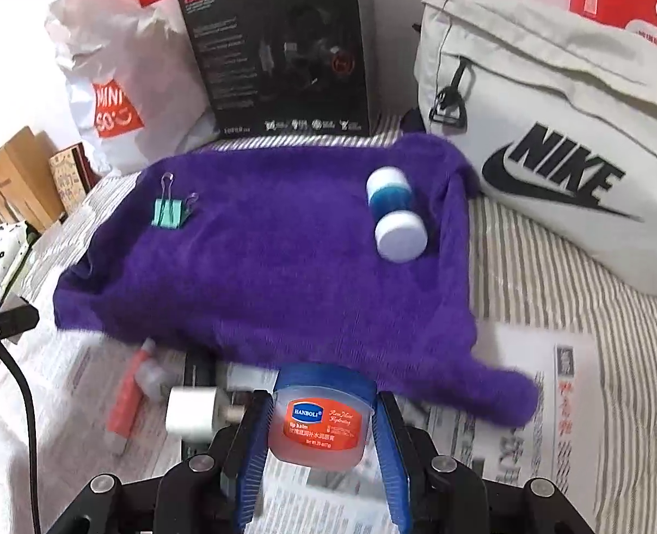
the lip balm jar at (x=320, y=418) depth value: 10.0 cm.
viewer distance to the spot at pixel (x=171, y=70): 33.7 cm.
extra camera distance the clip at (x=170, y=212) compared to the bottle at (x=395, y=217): 8.2 cm.
